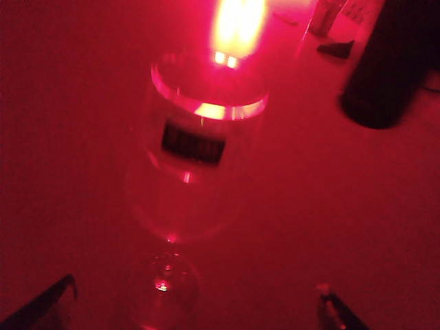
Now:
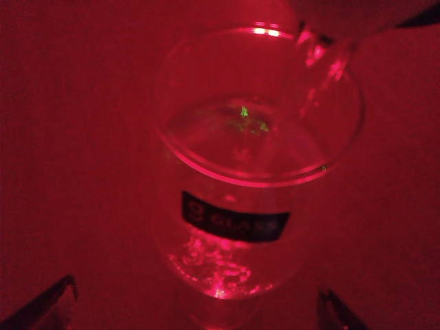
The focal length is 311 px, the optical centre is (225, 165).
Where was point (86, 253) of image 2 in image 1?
[37, 261]
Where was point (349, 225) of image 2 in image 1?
[276, 252]
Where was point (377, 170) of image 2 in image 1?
[300, 212]
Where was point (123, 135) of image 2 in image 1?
[86, 165]
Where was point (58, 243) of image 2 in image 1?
[10, 250]
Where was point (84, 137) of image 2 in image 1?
[49, 164]
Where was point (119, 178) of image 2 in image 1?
[78, 200]
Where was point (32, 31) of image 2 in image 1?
[13, 75]
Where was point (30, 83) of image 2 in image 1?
[4, 115]
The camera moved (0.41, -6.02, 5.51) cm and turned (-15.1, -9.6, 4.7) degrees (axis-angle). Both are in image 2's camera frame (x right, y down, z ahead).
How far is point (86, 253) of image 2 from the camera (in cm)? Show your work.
Same point in image 1: (37, 261)
Lens distortion: small
Corrected for the turn = (37, 261) rotated by (15.1, 9.6, -4.7) degrees = (113, 183)
Parallax in y = 183 - 253 = -70 px
Pixels from centre = 183 - 165 = 18 px
Depth = (focal length * move down - pixels from centre * move ahead) / parallax = (311 * (-6.02) - 18 * 5.51) / (-70) = (-1872.22 - 99.18) / (-70) = -1971.4 / (-70) = 28.2 cm
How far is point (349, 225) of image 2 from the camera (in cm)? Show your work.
Same point in image 1: (276, 252)
Lens distortion: small
Corrected for the turn = (276, 252) rotated by (15.1, 9.6, -4.7) degrees = (333, 163)
Parallax in y = 163 - 225 = -62 px
Pixels from centre = 163 - 165 = -2 px
Depth = (focal length * move down - pixels from centre * move ahead) / parallax = (311 * (-6.02) - (-2) * 5.51) / (-62) = (-1872.22 - (-11.02)) / (-62) = -1861.2 / (-62) = 30.0 cm
